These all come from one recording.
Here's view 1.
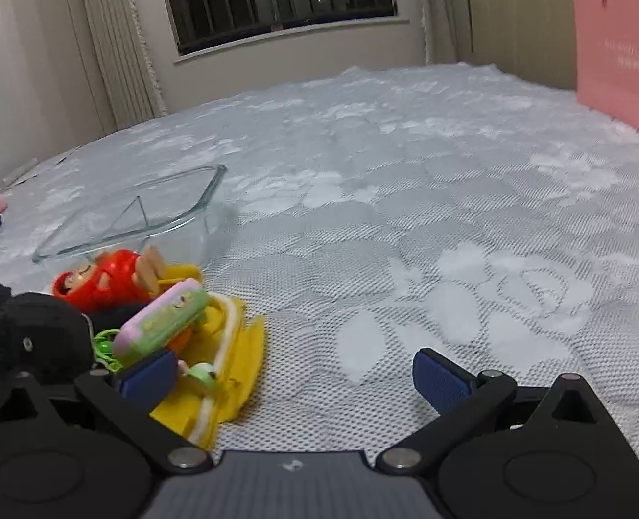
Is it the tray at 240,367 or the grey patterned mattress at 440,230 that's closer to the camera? tray
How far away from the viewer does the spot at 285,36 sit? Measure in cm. 187
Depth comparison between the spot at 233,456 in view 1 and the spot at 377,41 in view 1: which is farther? spot at 377,41 in view 1
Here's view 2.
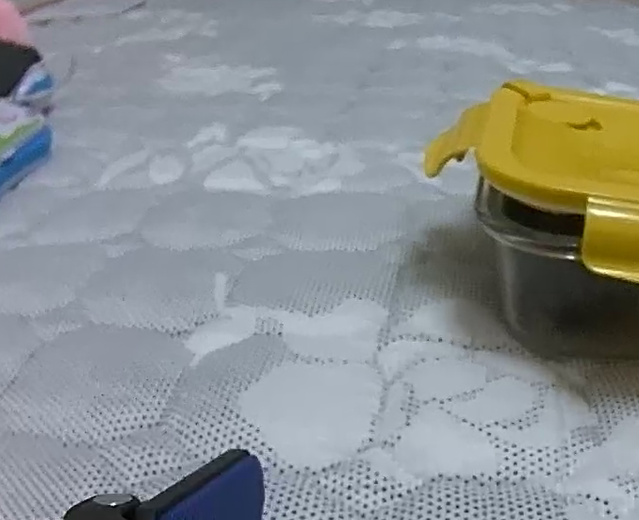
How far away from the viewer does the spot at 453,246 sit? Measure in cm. 33
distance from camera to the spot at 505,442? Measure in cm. 21
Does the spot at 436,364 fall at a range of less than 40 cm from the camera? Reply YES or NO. YES
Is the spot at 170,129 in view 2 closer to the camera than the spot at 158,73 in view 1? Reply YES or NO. YES
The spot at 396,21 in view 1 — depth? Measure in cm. 184
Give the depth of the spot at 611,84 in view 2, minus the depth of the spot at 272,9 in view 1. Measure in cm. -122
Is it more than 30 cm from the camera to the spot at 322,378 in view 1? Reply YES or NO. NO
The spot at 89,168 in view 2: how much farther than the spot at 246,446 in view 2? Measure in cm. 23
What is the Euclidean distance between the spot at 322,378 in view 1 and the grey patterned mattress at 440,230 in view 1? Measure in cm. 16
